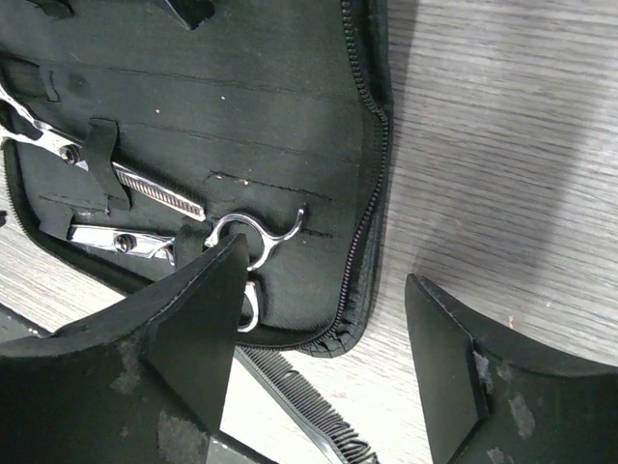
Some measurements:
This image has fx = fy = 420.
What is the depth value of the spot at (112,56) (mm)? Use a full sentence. The spot at (112,56) lies at roughly 173 mm from the camera.
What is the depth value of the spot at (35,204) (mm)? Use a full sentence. The spot at (35,204) lies at roughly 239 mm from the camera.
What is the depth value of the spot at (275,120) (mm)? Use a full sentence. The spot at (275,120) lies at roughly 147 mm from the camera.
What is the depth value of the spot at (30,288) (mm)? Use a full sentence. The spot at (30,288) lies at roughly 291 mm from the camera.
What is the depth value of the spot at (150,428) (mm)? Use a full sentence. The spot at (150,428) lies at roughly 76 mm from the camera.
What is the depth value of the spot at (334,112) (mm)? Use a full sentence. The spot at (334,112) lies at roughly 136 mm from the camera.
